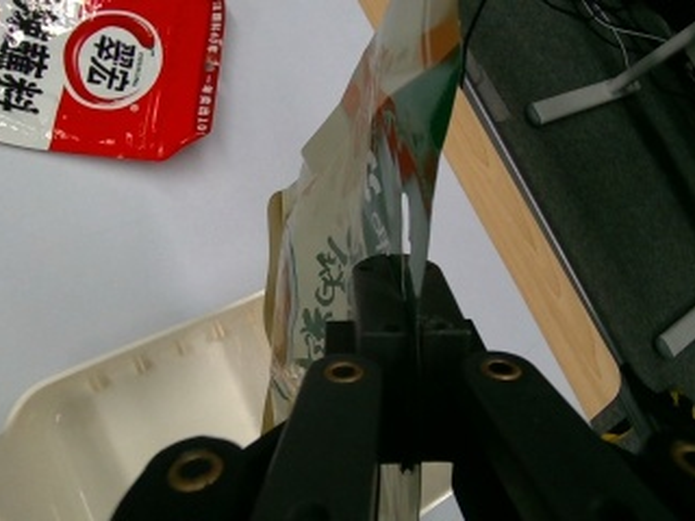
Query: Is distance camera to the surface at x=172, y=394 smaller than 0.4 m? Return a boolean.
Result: True
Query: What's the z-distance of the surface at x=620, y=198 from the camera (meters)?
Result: Roughly 1.472 m from the viewpoint.
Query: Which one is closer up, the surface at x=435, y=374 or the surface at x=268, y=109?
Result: The surface at x=435, y=374 is in front.
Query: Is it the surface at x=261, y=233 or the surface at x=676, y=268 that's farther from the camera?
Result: It's the surface at x=676, y=268.
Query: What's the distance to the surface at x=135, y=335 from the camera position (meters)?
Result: Around 0.300 m.
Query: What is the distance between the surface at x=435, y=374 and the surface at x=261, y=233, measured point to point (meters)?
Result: Estimated: 0.279 m.
